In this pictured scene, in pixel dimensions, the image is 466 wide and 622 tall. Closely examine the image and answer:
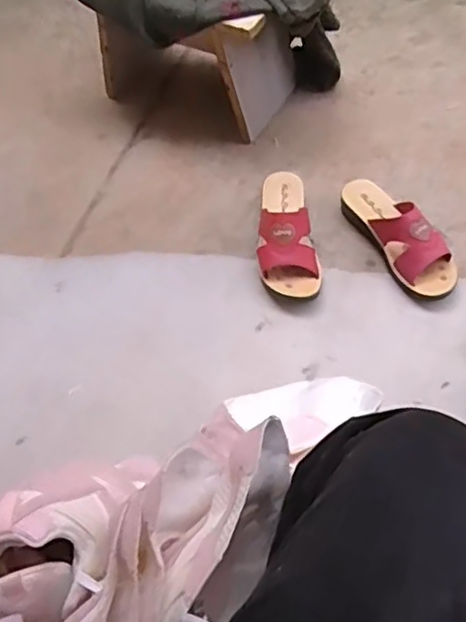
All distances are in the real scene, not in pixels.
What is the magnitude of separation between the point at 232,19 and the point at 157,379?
50.6 cm

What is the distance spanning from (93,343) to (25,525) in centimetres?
40.0

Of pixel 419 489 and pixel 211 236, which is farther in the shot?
pixel 211 236

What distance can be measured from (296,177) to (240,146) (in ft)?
0.45

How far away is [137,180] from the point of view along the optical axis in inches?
41.19

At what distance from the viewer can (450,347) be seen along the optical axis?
840mm

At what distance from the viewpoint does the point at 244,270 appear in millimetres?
918

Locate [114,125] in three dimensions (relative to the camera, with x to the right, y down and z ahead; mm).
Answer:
(-206, -323, 1110)

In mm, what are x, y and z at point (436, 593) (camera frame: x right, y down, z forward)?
(104, 145, 328)

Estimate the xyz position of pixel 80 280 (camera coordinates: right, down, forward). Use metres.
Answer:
(-0.224, -0.045, 0.951)

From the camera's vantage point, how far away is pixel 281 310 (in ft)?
2.94

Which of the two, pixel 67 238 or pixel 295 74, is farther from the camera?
pixel 295 74

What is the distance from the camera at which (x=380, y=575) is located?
0.33 metres

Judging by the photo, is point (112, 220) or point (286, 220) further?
point (112, 220)

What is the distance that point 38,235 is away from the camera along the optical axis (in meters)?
1.03

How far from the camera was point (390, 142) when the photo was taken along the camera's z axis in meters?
1.05

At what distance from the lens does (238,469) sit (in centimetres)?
47.9

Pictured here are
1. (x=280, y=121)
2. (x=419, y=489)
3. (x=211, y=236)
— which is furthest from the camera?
(x=280, y=121)

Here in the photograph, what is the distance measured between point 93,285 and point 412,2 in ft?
2.86

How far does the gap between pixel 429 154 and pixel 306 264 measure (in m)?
0.33

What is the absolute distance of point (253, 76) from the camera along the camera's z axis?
1.01 metres

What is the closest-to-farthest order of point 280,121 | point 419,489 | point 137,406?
point 419,489 < point 137,406 < point 280,121

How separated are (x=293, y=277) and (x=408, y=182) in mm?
274
